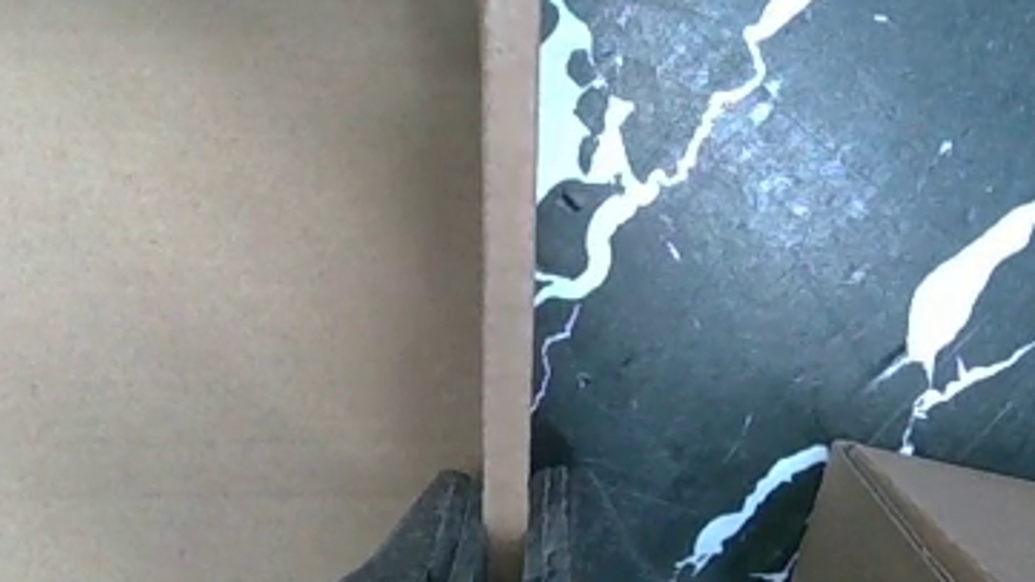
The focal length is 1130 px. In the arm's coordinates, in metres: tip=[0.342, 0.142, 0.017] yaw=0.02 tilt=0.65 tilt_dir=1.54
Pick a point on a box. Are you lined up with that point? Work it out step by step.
Box: pixel (930, 560)
Spot straight below the gripper: (510, 469)
Offset right in the picture ≈ 0.045 m
Offset up in the picture ≈ 0.001 m
Picture right, in the arm's axes = (cos(yaw), sin(yaw)) = (cos(0.02), sin(0.02)) = (1.000, 0.020)
Picture up, in the arm's axes = (-sin(yaw), cos(yaw)) = (-0.020, 1.000)
Move = offset right × picture right + offset up × picture up = 0.045 × (1.000, 0.020) + 0.001 × (-0.020, 1.000) = (0.045, 0.002) m
New position = tip + move = (0.342, 0.142) + (0.045, 0.002) = (0.387, 0.144) m
Distance to move = √(0.045² + 0.002²) = 0.045 m
Lined up (within 0.02 m)? 0.045 ≥ 0.02, so no
